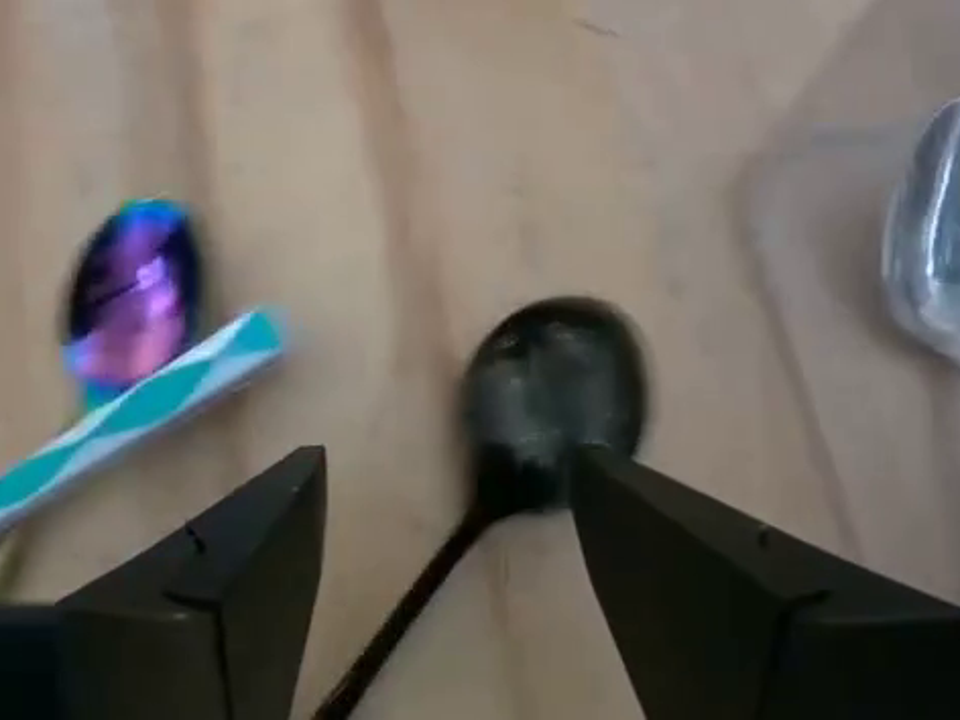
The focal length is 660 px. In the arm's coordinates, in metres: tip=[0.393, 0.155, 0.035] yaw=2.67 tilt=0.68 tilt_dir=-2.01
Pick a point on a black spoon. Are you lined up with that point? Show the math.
Black spoon: pixel (546, 403)
Spot straight below the gripper: (436, 492)
Offset right in the image ≈ 0.024 m
Offset up in the image ≈ 0.018 m
Image right, in the arm's axes = (cos(yaw), sin(yaw)) = (cos(2.67), sin(2.67)) = (-0.891, 0.454)
Image up, in the arm's axes = (-sin(yaw), cos(yaw)) = (-0.454, -0.891)
Move = offset right × image right + offset up × image up = 0.024 × (-0.891, 0.454) + 0.018 × (-0.454, -0.891) = (-0.030, -0.005) m
New position = tip + move = (0.393, 0.155) + (-0.030, -0.005) = (0.363, 0.150) m
Distance to move = √((-0.030)² + (-0.005)²) = 0.030 m
Lined up (within 0.02 m)? 0.030 ≥ 0.02, so no
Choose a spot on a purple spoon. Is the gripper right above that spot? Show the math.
Purple spoon: pixel (133, 293)
Spot straight below the gripper: (436, 492)
Offset right in the image ≈ -0.062 m
Offset up in the image ≈ 0.038 m
Image right, in the arm's axes = (cos(yaw), sin(yaw)) = (cos(2.67), sin(2.67)) = (-0.891, 0.454)
Image up, in the arm's axes = (-sin(yaw), cos(yaw)) = (-0.454, -0.891)
Move = offset right × image right + offset up × image up = -0.062 × (-0.891, 0.454) + 0.038 × (-0.454, -0.891) = (0.038, -0.062) m
New position = tip + move = (0.393, 0.155) + (0.038, -0.062) = (0.431, 0.093) m
Distance to move = √(0.038² + (-0.062)²) = 0.073 m
Lined up (within 0.02 m)? 0.073 ≥ 0.02, so no
